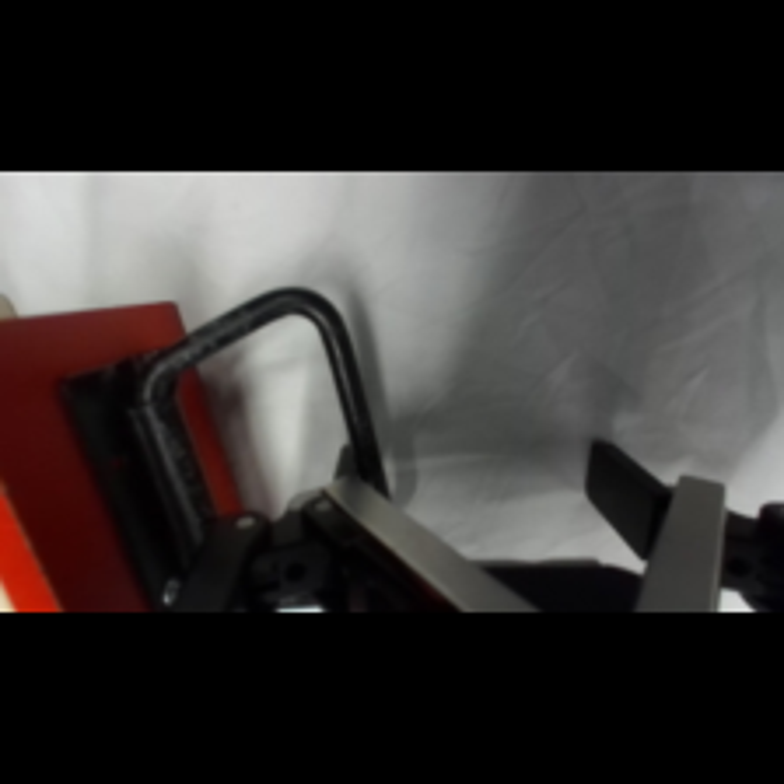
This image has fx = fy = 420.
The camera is 14.8 cm above the table.
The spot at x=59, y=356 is 5.8 cm above the table.
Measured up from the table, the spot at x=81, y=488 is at 6.8 cm.
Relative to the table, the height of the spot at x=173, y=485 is 5.1 cm.
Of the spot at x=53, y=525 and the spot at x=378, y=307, the spot at x=53, y=525 is higher.
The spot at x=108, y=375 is 4.9 cm above the table.
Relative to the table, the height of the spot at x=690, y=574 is 7.7 cm.
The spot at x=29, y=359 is 6.6 cm above the table.
